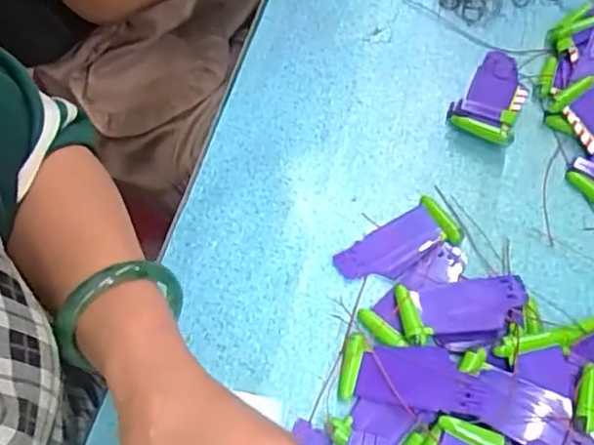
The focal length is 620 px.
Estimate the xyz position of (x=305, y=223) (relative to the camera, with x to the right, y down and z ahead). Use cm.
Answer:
(0.6, 0.1, 45.2)

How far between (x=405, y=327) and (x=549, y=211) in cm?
15.4

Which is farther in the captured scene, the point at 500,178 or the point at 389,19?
the point at 389,19

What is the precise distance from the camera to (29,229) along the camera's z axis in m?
0.371

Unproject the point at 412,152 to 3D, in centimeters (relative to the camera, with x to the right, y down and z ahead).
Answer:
(9.2, -5.5, 48.9)

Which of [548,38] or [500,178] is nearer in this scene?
[500,178]

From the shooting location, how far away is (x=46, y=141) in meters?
0.384

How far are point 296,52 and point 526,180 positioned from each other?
0.218m

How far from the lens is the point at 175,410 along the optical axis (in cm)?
27.6

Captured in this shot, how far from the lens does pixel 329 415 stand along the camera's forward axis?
0.387m

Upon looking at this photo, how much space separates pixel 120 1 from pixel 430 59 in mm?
279

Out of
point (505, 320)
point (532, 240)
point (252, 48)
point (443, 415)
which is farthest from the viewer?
point (252, 48)

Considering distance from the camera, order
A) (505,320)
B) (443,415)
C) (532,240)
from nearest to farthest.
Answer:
1. (443,415)
2. (505,320)
3. (532,240)

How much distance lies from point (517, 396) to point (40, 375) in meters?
0.268

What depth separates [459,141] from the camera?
498 millimetres

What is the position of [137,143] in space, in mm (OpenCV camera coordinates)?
(-199, -98, 769)

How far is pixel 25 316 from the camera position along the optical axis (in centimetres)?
30.0

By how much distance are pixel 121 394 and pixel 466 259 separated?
0.846 ft

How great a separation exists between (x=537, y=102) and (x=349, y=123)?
157 millimetres

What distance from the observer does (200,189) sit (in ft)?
1.522

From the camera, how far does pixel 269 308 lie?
1.389ft

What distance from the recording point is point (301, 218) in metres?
0.454

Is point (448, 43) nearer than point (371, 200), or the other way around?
point (371, 200)
